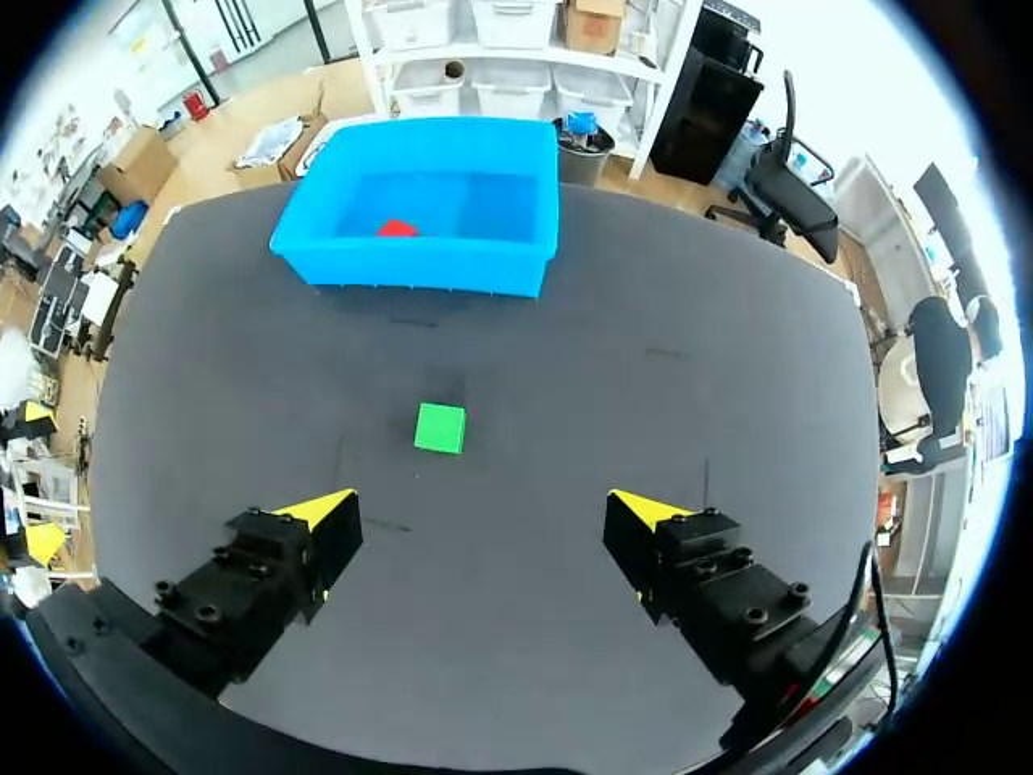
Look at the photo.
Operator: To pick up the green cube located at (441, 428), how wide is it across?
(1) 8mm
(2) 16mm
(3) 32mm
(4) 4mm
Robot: 3
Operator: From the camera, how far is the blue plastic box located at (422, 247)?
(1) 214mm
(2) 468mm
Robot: 1
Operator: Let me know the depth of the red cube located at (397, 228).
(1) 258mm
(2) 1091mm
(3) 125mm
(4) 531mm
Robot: 1
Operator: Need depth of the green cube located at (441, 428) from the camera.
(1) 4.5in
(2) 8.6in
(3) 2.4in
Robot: 2
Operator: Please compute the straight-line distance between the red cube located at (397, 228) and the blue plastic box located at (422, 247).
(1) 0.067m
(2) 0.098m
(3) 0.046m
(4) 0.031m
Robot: 1
